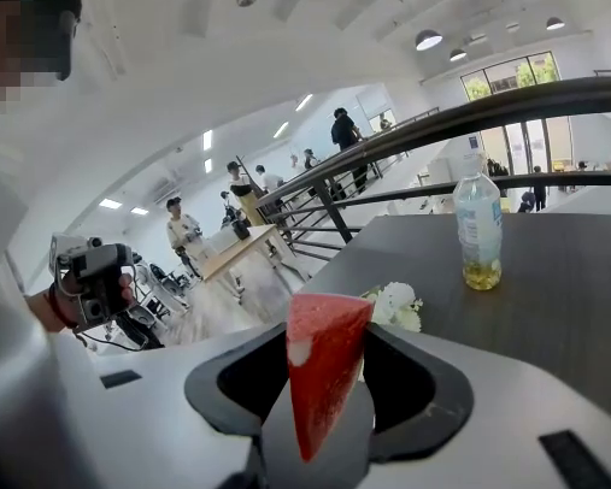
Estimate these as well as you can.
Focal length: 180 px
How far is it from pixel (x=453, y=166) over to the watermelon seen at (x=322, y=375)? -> My estimate is 7.84 m.
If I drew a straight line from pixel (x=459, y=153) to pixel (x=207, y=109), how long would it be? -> The distance is about 7.28 m.
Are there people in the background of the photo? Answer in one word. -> Yes
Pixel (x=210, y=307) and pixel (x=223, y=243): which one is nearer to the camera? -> Pixel (x=223, y=243) is the nearer one.
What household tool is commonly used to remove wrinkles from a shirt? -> A clothes iron
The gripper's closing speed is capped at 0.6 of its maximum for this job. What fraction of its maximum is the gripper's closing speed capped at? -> The closing speed is capped at 0.6 of its maximum.
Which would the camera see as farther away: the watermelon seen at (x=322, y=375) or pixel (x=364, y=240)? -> Pixel (x=364, y=240) is further.
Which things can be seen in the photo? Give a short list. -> Red wedge, black gripper jaws, bottle, white flower, dark table, railing, people, ceiling lights
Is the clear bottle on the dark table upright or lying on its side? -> Upright
